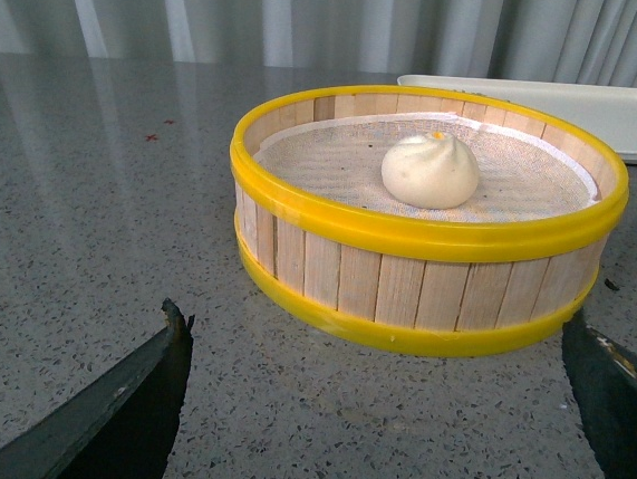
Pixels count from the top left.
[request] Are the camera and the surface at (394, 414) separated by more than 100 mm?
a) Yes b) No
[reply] a
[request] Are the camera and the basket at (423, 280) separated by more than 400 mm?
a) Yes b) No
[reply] b
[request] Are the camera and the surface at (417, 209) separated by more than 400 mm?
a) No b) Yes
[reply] a
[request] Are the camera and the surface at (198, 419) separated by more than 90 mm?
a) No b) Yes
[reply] b
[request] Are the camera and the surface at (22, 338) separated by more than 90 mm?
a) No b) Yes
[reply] b
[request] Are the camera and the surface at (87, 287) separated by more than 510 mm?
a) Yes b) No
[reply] b
